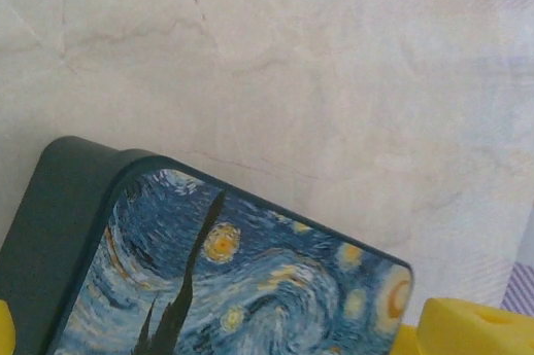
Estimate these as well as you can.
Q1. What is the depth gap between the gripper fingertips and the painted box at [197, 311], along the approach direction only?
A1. 2.1 cm.

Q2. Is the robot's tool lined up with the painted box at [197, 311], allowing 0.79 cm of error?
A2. No.

